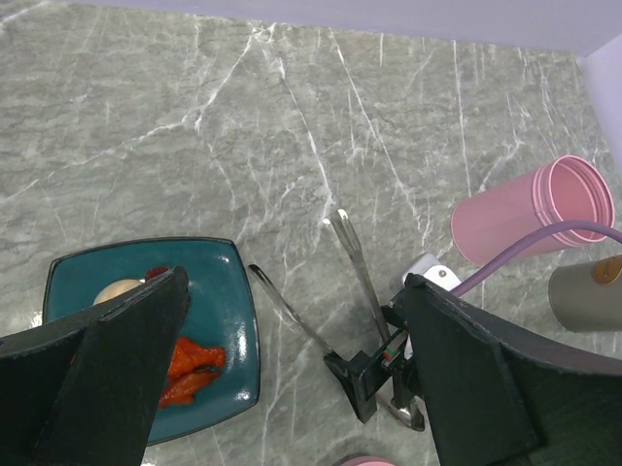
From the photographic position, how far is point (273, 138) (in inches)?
18.73

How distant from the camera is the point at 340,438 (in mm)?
416

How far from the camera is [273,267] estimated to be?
436mm

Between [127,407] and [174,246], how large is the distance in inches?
11.57

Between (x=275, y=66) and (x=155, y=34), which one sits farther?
(x=275, y=66)

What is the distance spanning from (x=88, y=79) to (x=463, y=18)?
557mm

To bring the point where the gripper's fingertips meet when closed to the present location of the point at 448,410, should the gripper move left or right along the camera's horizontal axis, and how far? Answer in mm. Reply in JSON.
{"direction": "right", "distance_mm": 43}

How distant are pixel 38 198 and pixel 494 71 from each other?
2.338 ft

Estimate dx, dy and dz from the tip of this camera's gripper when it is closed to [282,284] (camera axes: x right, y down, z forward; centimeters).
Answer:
(-2.5, 3.9, 28.5)

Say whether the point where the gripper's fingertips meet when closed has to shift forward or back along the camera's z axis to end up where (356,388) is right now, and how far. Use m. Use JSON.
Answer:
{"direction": "forward", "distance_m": 0.179}

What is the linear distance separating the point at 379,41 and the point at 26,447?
63.7cm

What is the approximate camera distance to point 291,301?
434 millimetres

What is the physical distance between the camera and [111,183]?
1.292ft

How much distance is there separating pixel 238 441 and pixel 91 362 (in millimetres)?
344

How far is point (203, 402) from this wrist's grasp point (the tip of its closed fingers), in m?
0.271

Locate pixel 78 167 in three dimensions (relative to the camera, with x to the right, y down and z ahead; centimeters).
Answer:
(-23.7, -7.0, 38.6)

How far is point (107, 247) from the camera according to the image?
0.360 meters

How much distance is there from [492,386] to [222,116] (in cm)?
44.2

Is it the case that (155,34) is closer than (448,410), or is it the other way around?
(448,410)

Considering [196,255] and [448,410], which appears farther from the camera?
[196,255]

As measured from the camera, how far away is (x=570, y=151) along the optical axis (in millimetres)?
695

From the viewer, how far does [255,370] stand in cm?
38.0

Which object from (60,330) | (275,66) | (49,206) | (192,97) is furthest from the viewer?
(275,66)

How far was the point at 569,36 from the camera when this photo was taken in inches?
28.39

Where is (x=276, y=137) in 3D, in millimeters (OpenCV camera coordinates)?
(-42, -123, 478)

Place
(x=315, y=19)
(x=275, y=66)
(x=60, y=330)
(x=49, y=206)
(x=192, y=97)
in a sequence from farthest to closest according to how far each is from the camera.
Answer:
(x=315, y=19)
(x=275, y=66)
(x=192, y=97)
(x=49, y=206)
(x=60, y=330)

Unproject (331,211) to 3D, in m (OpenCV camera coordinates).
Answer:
(0.028, -0.031, 0.481)
